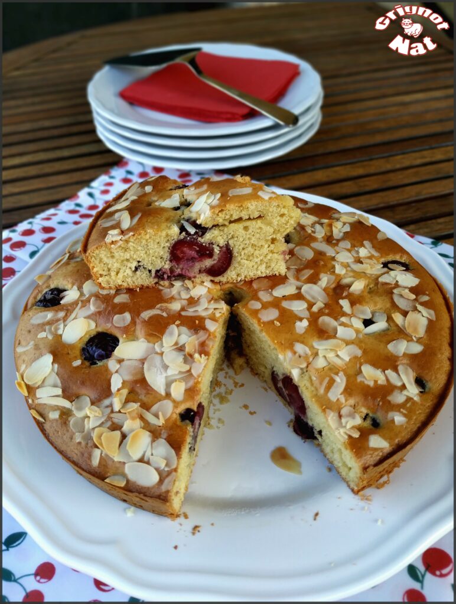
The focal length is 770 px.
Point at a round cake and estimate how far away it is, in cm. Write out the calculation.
Location: (286, 336)
Edges: (20, 387), (450, 330)
Apparent size = √((450 - 20)² + (387 - 330)²) = 434 px
Actual size ≈ 28.1 cm
Depth = focal length × actual size / apparent size = 770 × 28.1 / 434 = 49.9 cm
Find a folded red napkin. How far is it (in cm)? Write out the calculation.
Location: (203, 95)
Edges: (122, 98), (296, 75)
Apparent size = √((296 - 122)² + (98 - 75)²) = 176 px
Actual size ≈ 15.6 cm
Depth = focal length × actual size / apparent size = 770 × 15.6 / 176 = 68.2 cm
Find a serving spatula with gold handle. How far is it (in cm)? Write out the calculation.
Location: (194, 66)
Edges: (110, 58), (299, 118)
Apparent size = √((299 - 110)² + (118 - 58)²) = 198 px
Actual size ≈ 17.8 cm
Depth = focal length × actual size / apparent size = 770 × 17.8 / 198 = 69.2 cm
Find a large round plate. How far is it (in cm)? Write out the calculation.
Location: (192, 127)
Edges: (91, 104), (319, 84)
Apparent size = √((319 - 91)² + (104 - 84)²) = 229 px
Actual size ≈ 20.3 cm
Depth = focal length × actual size / apparent size = 770 × 20.3 / 229 = 68.3 cm
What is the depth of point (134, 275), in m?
0.53
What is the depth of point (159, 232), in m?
0.52
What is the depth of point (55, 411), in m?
0.48
